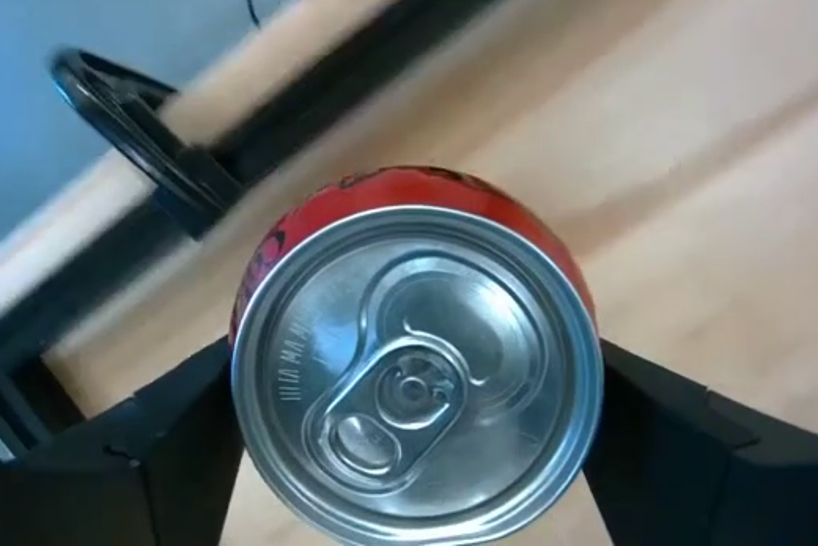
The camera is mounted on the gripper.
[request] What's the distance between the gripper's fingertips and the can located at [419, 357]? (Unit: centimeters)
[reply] About 3.2 cm
